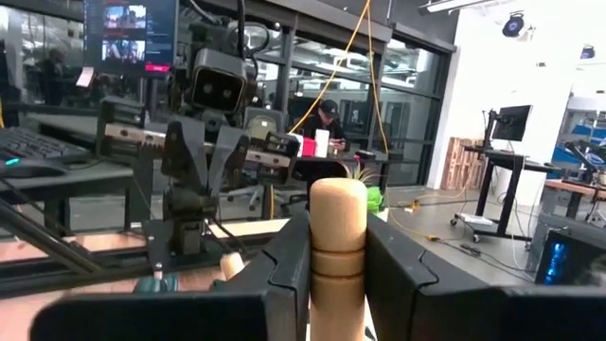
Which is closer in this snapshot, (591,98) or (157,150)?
(157,150)

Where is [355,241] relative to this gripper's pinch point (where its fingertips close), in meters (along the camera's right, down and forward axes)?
(0.002, 0.001, -0.022)

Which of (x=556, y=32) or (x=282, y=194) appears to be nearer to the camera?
(x=282, y=194)

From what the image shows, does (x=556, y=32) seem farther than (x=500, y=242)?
Yes

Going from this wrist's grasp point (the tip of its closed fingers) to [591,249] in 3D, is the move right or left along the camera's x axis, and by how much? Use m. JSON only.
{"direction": "right", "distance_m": 2.058}

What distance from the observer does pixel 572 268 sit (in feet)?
7.72

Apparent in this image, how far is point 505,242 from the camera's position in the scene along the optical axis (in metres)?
3.48

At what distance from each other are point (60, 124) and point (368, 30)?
396.4 centimetres

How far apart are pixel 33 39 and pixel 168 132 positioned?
382.0cm

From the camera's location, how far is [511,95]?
15.149ft

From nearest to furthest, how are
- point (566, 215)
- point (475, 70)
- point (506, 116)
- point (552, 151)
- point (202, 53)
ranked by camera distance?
point (202, 53) → point (566, 215) → point (506, 116) → point (552, 151) → point (475, 70)

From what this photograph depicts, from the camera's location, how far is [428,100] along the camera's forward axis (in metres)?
5.25

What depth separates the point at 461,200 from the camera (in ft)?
16.38

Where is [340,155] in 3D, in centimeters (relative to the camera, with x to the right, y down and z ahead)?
(28.8, -14.7, 292.0)

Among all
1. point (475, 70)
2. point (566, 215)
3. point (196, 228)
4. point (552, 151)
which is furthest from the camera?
point (475, 70)

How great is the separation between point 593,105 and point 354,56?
313.3cm

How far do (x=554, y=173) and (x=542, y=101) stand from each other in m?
1.81

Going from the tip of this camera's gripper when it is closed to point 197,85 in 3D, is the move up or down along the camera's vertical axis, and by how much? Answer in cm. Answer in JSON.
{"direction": "up", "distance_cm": 10.0}

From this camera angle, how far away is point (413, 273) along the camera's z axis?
63 mm

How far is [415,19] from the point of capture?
460.0 cm

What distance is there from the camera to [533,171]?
3359mm

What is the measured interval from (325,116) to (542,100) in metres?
3.37

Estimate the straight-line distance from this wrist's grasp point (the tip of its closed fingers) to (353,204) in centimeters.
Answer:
2.5

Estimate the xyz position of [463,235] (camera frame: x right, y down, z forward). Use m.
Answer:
(1.787, 0.745, 3.565)

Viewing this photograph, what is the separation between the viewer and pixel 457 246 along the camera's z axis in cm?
320.9

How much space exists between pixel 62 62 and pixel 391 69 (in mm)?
4150

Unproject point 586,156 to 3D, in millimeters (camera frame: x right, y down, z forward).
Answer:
(2688, -142, 2962)
